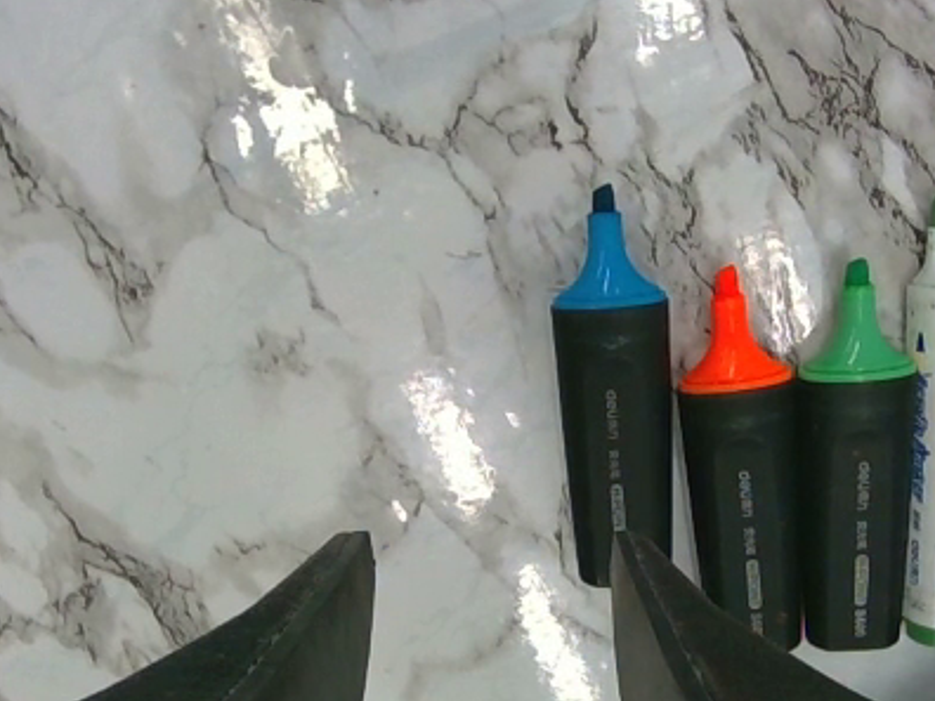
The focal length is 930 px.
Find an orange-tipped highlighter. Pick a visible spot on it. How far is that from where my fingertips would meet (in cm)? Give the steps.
Where the fingertips would meet: at (490, 554), depth ~ 14.9 cm
Orange-tipped highlighter: at (740, 390), depth ~ 21.4 cm
Forward = object depth - fingertip depth = 21.4 - 14.9 = 6.5 cm
Right of the fingertips ~ 5.5 cm
Down from the fingertips ~ -2.9 cm
Total distance = sqrt(forward**2 + right**2 + down**2) = sqrt(6.5**2 + 5.5**2 + (-2.9)**2) = 9.0 cm
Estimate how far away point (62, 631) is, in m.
0.270
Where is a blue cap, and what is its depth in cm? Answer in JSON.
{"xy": [607, 284], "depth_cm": 21.1}
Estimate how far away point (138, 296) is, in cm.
23.8
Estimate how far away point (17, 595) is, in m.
0.268
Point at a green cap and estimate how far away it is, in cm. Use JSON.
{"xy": [855, 357], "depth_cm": 21.1}
